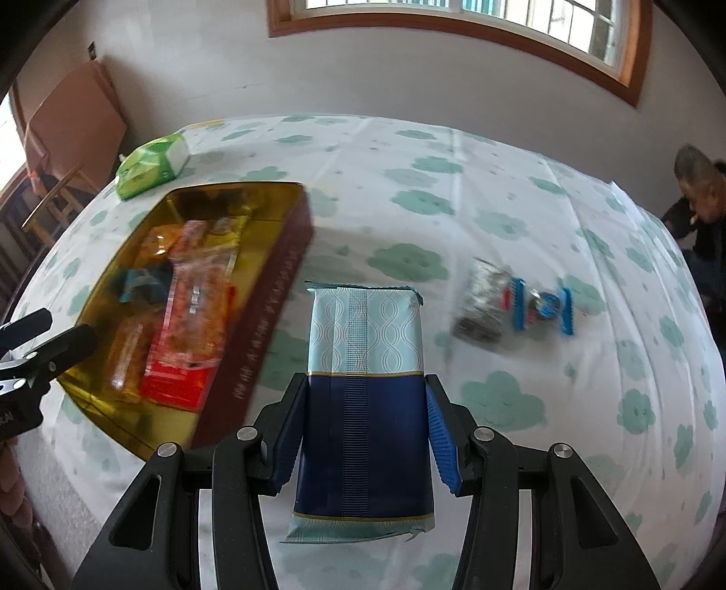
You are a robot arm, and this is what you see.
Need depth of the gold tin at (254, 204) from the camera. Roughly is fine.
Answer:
10 inches
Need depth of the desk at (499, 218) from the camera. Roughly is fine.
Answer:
11 inches
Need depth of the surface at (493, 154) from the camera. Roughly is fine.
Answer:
15 inches
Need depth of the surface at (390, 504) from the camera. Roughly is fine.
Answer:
3 inches
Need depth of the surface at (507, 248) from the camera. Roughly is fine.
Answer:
10 inches
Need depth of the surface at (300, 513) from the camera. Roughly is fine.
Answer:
3 inches
